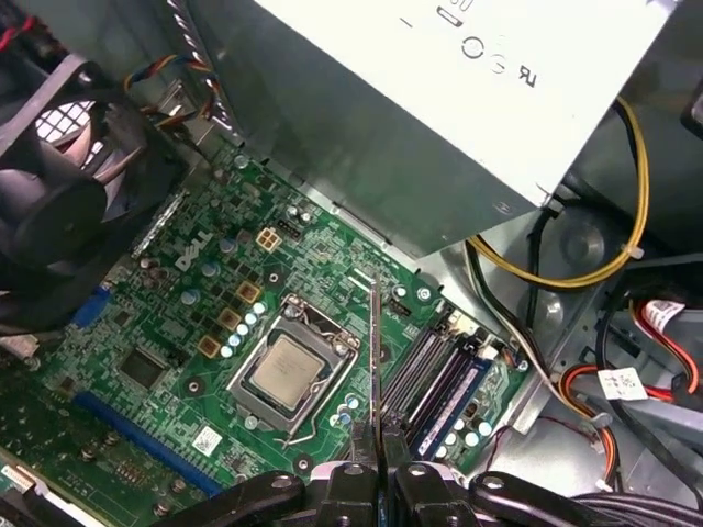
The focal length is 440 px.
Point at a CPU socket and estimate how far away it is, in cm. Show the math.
Pixel: (297, 361)
Endpoints: (259, 419), (327, 319)
Size in the image = √((327 − 259)² + (419 − 319)²) = 121 px
Actual size ≈ 6.6 cm
Depth = focal length × actual size ÷ size in the image = 440 × 6.6 ÷ 121 = 24.0 cm
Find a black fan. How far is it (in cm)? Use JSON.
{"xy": [74, 213], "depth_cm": 14.8}
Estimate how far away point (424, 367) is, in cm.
24.7
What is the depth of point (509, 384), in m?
0.257
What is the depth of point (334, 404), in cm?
24.7
